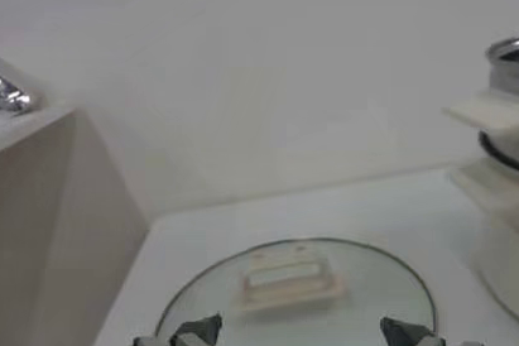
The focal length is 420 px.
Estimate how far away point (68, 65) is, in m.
0.581
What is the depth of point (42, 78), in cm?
58.6
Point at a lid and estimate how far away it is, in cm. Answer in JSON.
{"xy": [302, 294], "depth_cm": 40.0}
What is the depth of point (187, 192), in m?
0.682
